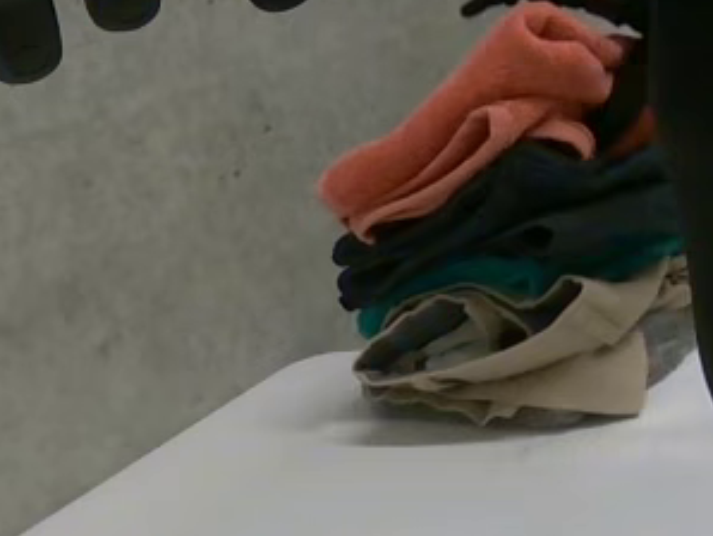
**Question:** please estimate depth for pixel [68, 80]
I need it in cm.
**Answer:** 83.5 centimetres.

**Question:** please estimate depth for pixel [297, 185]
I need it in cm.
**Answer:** 106.2 centimetres.

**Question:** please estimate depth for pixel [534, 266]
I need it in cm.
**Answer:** 60.3 centimetres.

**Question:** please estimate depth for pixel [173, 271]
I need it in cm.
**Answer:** 90.3 centimetres.

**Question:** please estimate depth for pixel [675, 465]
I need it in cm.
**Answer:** 53.2 centimetres.

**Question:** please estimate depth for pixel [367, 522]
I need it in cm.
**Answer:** 56.9 centimetres.

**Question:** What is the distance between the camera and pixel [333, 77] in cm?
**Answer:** 113.4 centimetres.

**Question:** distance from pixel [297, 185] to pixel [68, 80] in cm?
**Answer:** 30.6 centimetres.

